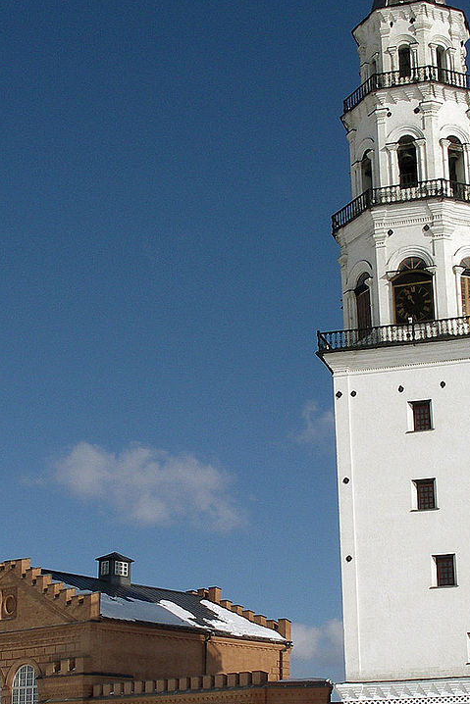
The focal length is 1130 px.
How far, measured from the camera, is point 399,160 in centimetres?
3989

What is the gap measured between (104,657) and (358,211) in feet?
71.8

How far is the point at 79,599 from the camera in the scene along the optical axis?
48.1 meters

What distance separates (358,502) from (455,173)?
41.1ft

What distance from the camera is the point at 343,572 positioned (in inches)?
1396

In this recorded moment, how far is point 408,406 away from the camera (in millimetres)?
36315

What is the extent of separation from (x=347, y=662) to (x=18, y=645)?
20690 millimetres

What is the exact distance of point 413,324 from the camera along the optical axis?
121ft

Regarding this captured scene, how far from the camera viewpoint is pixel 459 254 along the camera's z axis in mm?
37811

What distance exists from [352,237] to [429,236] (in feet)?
10.1

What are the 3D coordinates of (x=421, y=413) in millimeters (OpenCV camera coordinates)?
(6003, 1974, 36269)

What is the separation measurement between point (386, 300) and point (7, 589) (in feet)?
79.4

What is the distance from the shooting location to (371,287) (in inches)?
1510

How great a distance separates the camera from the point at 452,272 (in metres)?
37.4

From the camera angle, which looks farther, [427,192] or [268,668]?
[268,668]

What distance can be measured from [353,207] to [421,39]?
654cm

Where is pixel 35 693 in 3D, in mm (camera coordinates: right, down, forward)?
(-8751, 14997, 48657)

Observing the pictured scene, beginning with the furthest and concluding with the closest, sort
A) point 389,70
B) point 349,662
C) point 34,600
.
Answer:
point 34,600 > point 389,70 > point 349,662

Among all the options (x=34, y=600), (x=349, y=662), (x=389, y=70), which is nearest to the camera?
(x=349, y=662)

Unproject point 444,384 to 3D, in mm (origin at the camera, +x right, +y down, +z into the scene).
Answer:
(6714, 1053, 36082)

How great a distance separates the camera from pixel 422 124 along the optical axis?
130ft

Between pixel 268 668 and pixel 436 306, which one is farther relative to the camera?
pixel 268 668
